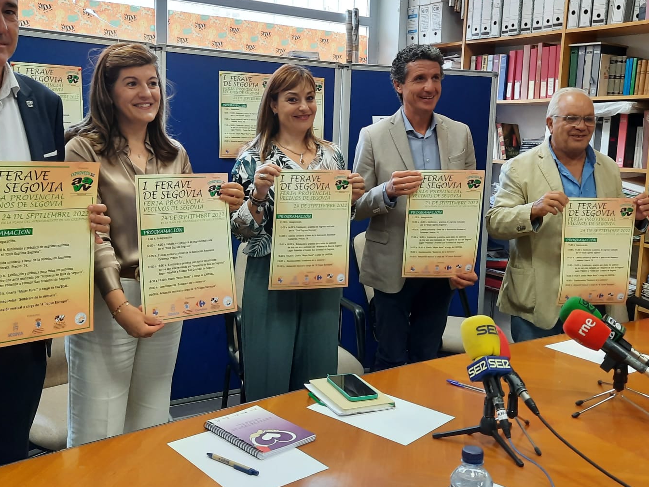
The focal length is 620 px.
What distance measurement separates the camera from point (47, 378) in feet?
8.48

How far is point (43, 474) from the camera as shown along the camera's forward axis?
1165mm

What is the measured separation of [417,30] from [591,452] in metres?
4.46

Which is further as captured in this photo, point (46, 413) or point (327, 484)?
point (46, 413)

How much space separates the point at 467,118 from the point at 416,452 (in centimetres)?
262

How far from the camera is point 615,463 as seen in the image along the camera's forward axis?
1309 mm

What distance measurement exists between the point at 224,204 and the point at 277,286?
0.36m

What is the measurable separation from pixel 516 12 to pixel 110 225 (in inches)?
150

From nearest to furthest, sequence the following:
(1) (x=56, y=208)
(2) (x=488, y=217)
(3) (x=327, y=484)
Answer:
(3) (x=327, y=484) < (1) (x=56, y=208) < (2) (x=488, y=217)

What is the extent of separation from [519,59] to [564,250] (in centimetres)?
291

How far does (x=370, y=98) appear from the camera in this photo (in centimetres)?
334

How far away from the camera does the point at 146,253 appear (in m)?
1.60

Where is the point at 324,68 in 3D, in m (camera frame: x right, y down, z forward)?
(0.00, -0.90, 3.16)

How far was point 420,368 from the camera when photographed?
71.0 inches

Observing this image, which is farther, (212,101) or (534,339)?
(212,101)

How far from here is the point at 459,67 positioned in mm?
4994

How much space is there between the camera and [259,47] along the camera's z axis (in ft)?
16.5

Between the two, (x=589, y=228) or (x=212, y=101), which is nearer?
(x=589, y=228)

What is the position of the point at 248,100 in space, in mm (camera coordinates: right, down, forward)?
(-376, -711, 3048)

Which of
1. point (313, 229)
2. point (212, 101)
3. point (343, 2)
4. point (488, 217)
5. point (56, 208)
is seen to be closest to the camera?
point (56, 208)

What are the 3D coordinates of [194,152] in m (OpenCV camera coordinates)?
(-0.63, -0.44, 2.99)

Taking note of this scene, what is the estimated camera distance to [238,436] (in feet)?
4.31

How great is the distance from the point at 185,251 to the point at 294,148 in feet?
2.00
